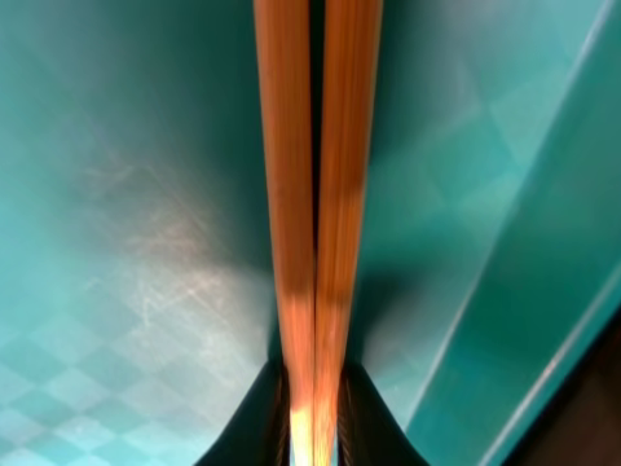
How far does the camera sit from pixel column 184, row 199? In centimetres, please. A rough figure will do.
8
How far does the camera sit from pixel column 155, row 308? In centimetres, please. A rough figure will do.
9
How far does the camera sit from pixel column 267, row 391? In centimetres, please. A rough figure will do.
8
